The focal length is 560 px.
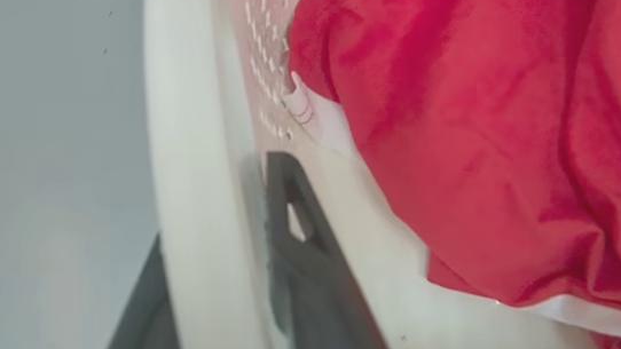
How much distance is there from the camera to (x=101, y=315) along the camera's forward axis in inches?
9.40

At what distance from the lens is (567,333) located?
22.7cm

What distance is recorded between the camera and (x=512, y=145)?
20.4cm

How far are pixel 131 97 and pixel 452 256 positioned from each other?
141 mm

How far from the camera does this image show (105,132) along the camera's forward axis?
9.12 inches

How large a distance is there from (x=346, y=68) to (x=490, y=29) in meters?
0.053

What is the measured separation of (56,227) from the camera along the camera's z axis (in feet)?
0.768

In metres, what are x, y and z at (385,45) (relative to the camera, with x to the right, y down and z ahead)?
(0.027, -0.048, 0.209)

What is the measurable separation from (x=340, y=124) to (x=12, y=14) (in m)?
0.148

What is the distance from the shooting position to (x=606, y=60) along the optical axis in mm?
188

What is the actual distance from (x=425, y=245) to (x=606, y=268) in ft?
0.190

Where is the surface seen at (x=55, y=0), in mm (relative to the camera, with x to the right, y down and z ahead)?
(-110, -74, 225)

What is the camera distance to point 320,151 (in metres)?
0.223

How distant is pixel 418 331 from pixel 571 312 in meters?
0.054

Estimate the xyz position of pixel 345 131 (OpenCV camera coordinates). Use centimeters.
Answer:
(1.2, -1.7, 22.4)

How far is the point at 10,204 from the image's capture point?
23.1 cm

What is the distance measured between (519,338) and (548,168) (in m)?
0.067

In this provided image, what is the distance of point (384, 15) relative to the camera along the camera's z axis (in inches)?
8.10
